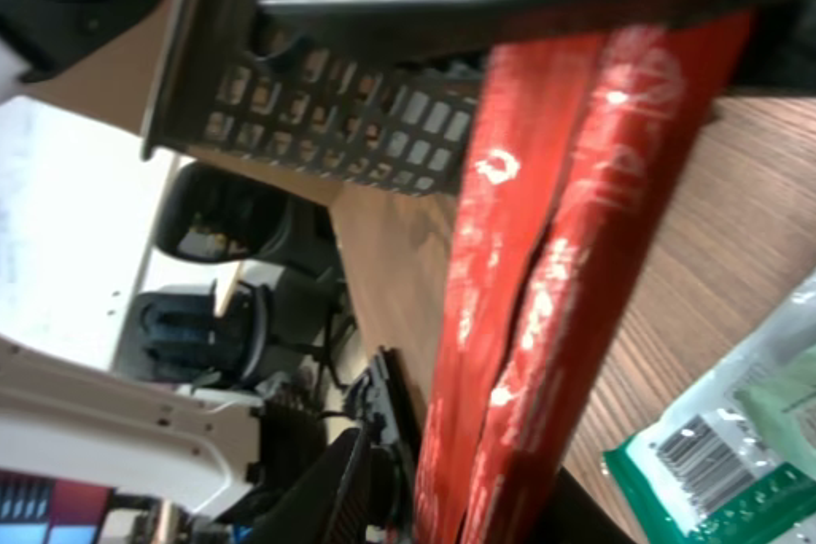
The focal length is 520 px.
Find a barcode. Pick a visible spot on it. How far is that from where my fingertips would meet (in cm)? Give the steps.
Where the fingertips would meet: at (437, 452), depth ≈ 9.5 cm
Barcode: at (710, 471), depth ≈ 23.6 cm
Ahead = object depth − fingertip depth = 23.6 − 9.5 = 14.1 cm
Right of the fingertips ≈ 12.5 cm
Down from the fingertips ≈ 6.1 cm
Total distance = √(ahead² + right² + down²) = √(14.1² + 12.5² + 6.1²) = 19.8 cm
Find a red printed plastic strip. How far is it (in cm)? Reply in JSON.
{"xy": [600, 73], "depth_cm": 4.5}
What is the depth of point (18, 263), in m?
2.382
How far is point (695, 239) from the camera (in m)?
0.286
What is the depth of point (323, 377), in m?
2.588
